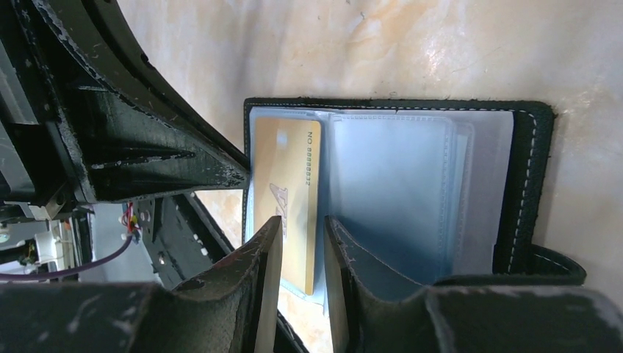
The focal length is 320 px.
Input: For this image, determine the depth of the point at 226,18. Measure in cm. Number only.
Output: 20.5
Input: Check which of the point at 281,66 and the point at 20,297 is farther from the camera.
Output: point at 281,66
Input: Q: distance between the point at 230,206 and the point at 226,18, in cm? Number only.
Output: 12.8
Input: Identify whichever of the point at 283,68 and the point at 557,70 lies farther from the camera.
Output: point at 283,68
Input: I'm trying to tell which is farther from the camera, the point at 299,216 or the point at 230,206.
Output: point at 230,206
